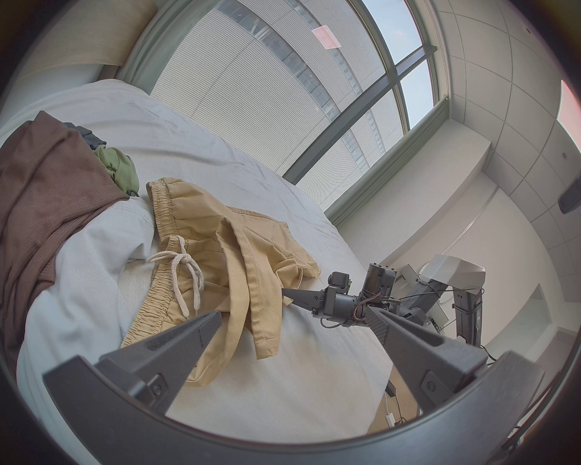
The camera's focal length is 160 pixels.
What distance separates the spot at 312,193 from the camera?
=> 175 cm.
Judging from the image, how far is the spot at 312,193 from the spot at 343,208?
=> 52 cm.
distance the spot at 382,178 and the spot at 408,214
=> 58 cm.
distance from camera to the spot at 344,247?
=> 114 cm.
